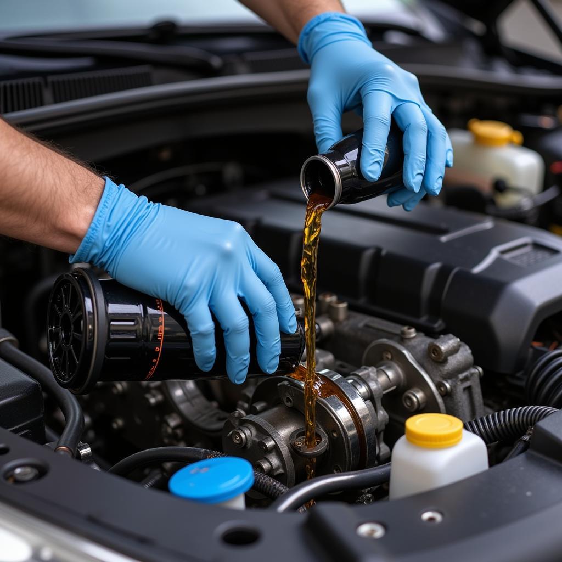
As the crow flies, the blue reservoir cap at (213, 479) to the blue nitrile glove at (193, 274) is 7 inches.
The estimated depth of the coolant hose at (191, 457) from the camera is 35 inches.
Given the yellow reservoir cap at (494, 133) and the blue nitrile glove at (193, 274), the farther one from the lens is the yellow reservoir cap.
